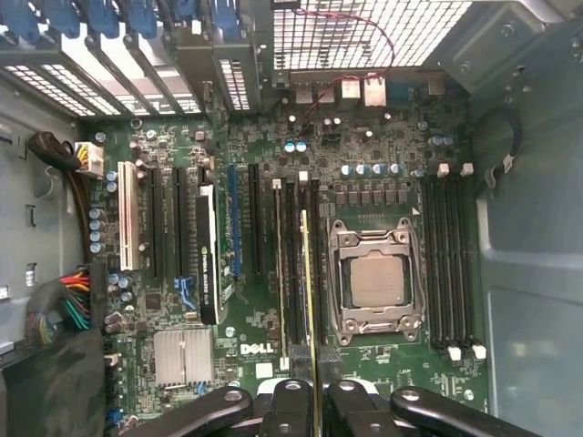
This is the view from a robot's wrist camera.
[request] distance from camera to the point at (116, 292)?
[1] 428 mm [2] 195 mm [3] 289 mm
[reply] 3
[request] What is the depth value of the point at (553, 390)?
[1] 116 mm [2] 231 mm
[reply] 2
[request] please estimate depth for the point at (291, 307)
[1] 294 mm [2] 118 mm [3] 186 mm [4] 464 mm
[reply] 1
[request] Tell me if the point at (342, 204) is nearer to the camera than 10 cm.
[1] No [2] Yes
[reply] 1
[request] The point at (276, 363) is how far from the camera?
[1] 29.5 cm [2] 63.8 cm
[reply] 1
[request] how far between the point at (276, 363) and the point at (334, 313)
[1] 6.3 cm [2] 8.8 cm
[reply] 1
